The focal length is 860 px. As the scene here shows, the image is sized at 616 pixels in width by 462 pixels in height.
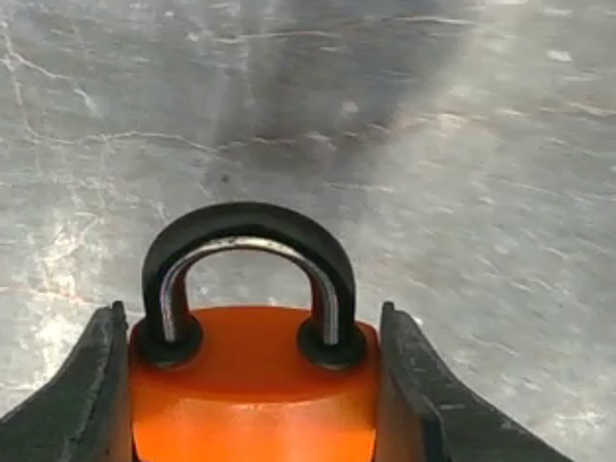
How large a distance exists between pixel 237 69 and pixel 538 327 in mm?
91

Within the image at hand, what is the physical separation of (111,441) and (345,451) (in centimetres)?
6.0

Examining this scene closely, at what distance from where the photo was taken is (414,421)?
95 millimetres

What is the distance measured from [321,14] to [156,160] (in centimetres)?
4.7

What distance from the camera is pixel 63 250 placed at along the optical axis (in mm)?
193

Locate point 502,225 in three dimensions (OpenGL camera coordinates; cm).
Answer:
(4.0, 0.1, -18.0)

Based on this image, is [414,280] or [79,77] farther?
[414,280]

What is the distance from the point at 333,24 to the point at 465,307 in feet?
0.245

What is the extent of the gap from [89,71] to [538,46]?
8.5cm

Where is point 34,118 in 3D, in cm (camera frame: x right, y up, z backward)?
(-5.6, 2.3, -17.2)

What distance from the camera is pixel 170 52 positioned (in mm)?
161

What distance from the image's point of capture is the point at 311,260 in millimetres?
138

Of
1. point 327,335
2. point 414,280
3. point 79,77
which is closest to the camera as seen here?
point 327,335

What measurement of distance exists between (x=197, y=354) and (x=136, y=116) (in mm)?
53

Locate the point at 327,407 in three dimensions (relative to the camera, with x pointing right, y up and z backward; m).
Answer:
(0.003, -0.029, -0.141)

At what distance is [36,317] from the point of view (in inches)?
8.17

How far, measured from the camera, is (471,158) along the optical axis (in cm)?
17.1

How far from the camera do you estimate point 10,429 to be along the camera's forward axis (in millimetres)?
92

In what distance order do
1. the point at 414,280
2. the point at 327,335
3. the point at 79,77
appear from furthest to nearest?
the point at 414,280 > the point at 79,77 > the point at 327,335

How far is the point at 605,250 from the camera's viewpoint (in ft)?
0.597

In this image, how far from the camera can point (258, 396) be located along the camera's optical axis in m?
0.139
